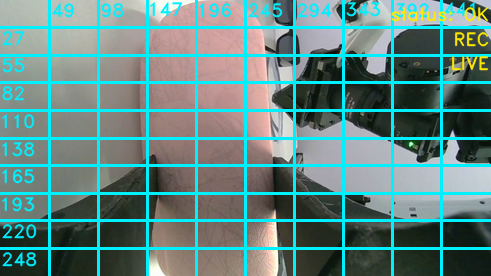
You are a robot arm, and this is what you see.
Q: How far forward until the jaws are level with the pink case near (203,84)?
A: 1.9cm
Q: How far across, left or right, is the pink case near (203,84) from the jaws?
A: 0.6cm to the left
